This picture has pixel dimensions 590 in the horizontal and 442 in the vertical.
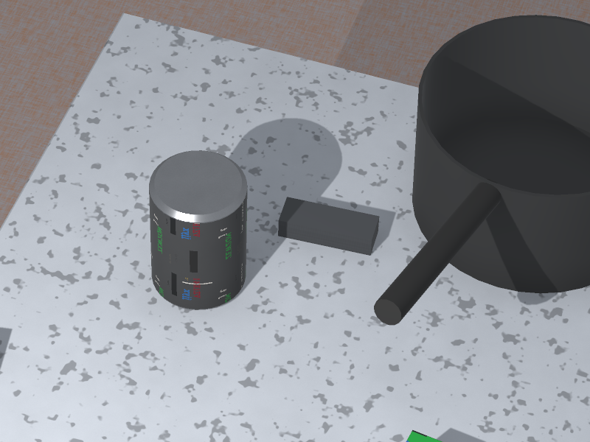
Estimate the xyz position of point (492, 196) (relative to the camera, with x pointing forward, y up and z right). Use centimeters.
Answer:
(170.6, 1.8, 14.8)

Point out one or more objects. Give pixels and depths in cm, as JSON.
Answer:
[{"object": "block", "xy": [328, 226], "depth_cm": 180.8}]

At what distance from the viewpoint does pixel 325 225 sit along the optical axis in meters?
1.809

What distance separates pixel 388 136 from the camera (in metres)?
1.903

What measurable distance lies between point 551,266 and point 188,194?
11.45 inches

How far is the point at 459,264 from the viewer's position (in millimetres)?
1801

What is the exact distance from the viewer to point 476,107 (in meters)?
1.895

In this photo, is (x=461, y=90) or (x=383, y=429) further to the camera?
(x=461, y=90)

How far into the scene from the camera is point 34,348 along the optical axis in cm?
174.3

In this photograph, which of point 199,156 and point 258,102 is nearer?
point 199,156

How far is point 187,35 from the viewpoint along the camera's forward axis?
1.977 metres

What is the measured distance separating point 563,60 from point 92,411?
19.23 inches

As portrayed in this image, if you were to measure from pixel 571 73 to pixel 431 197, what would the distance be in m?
0.181

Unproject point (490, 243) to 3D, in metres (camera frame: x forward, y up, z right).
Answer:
(1.762, -0.017, 0.151)

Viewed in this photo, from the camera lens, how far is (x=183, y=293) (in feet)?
5.756

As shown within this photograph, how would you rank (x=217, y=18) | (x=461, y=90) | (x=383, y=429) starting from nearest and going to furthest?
(x=383, y=429) < (x=461, y=90) < (x=217, y=18)

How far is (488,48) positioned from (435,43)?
1.452 m

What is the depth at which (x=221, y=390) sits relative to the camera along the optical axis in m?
1.720
